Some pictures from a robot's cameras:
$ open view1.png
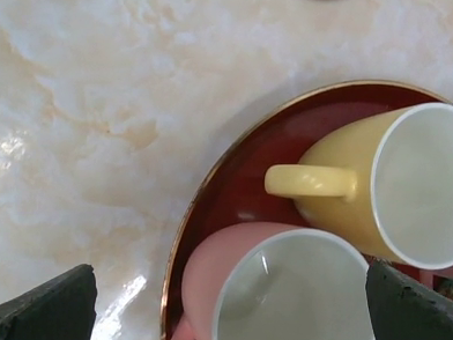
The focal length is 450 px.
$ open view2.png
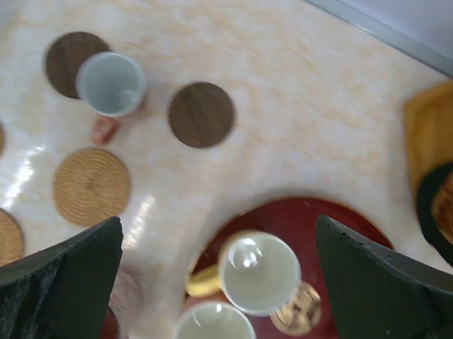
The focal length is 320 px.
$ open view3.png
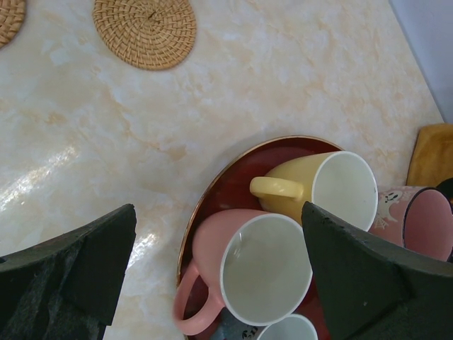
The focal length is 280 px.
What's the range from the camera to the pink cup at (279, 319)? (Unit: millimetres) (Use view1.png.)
It's roughly 258 millimetres from the lens.
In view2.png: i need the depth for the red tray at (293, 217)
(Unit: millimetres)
Depth: 431 millimetres.
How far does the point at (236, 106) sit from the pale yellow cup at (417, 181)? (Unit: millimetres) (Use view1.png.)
It comes to 120 millimetres.
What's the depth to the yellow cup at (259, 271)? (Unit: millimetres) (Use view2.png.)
About 405 millimetres.
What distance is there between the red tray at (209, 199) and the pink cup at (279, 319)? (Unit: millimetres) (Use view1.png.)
82 millimetres
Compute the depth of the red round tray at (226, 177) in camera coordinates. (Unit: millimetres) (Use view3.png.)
Roughly 294 millimetres.
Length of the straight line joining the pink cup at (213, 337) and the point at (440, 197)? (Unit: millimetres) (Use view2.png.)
~320 millimetres
